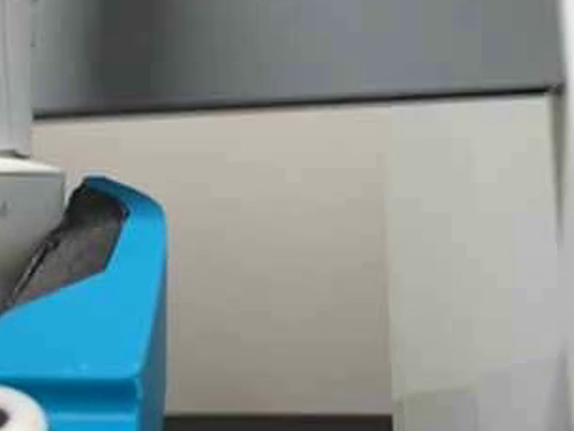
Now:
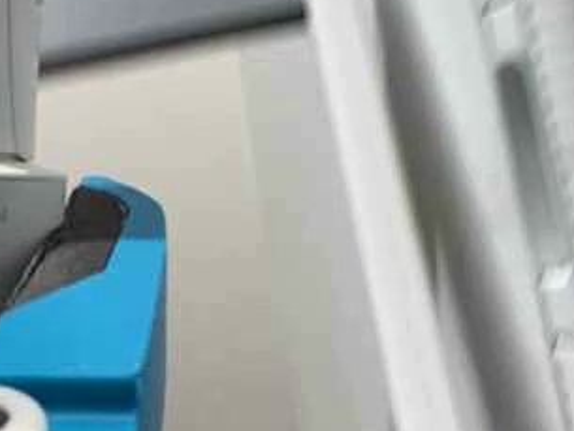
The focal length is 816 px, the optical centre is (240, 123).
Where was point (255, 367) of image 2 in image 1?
[345, 289]
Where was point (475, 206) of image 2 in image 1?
out of view
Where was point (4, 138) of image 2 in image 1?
moved
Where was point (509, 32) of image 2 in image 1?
out of view
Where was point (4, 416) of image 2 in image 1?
on the gripper
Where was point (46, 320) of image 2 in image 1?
on the gripper
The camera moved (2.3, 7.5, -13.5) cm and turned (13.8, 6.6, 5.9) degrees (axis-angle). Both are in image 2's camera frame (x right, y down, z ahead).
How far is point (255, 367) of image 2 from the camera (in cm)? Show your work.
Match in image 1: (345, 289)
Lens distortion: small
Corrected for the turn = (345, 289) rotated by (-13.8, -6.6, -5.9) degrees = (283, 498)
Disparity in y = 498 - 367 = 131 px
Pixels from centre = 498 - 123 = 375 px
Depth = (focal length * move down - pixels from centre * move ahead) / disparity = (816 * 7.5 - 375 * (-13.5)) / 131 = (6120 - (-5062.5)) / 131 = 11182.5 / 131 = 85.4 cm
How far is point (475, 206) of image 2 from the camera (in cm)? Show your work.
Match in image 1: out of view, so can't triangulate
Estimated depth: about 29.7 cm
